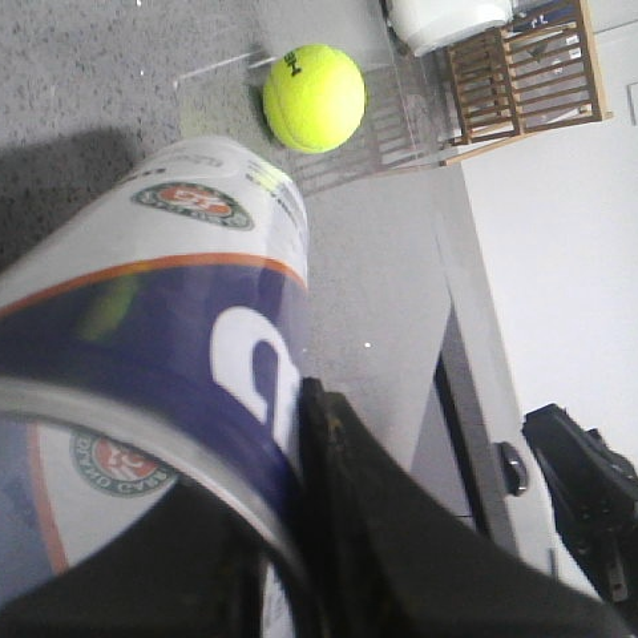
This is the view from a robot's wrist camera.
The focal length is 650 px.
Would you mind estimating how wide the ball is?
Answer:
The real-world width of the ball is close to 6.5 cm.
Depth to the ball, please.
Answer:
The camera sees the ball at a depth of 39.5 cm.
